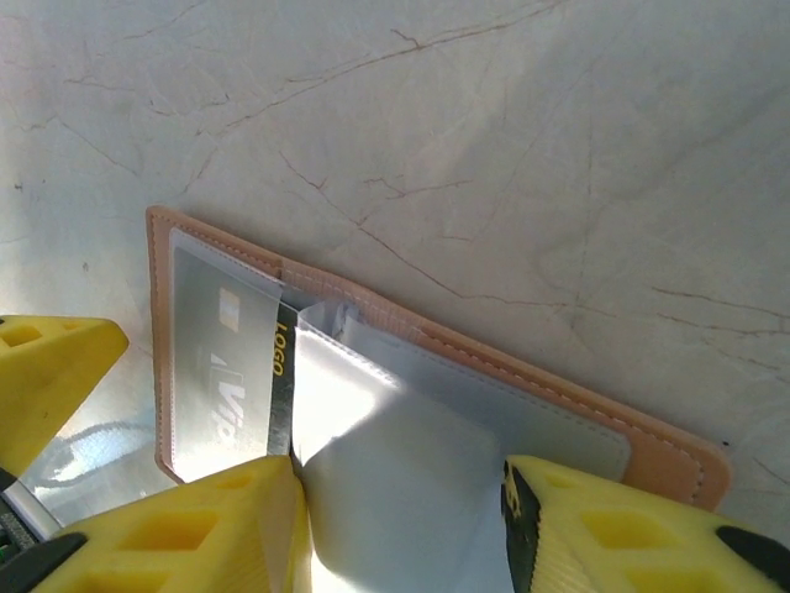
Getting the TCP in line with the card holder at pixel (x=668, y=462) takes five centimetres right and one centimetre up.
